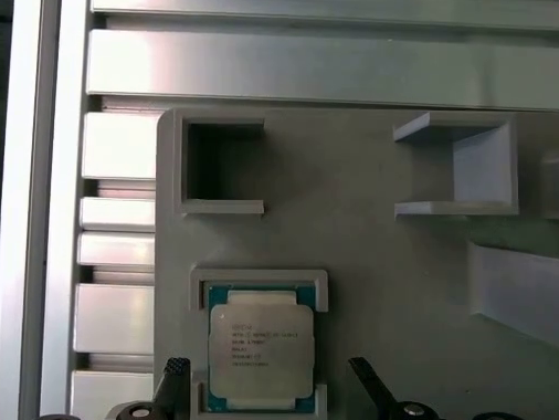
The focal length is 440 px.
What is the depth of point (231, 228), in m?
0.196
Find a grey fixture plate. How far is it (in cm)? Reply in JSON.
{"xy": [330, 175], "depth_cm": 19.7}
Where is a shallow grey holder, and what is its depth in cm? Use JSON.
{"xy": [480, 139], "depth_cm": 17.5}
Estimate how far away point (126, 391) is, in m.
0.198
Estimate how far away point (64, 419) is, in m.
0.093
